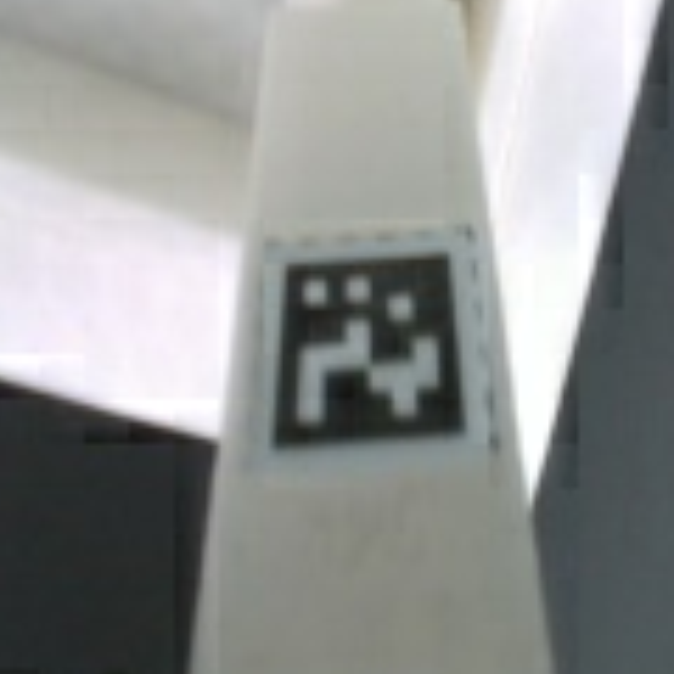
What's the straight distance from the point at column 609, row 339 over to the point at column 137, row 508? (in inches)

My estimate is 4.6 inches.

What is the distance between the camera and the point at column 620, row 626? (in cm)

That's 23.5 centimetres.

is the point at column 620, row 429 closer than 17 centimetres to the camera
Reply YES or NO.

NO

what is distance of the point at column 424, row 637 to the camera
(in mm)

Its depth is about 78 millimetres.

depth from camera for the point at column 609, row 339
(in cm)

The point at column 609, row 339 sits about 20.5 centimetres away.

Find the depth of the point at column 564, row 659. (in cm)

That's 23.9 centimetres.

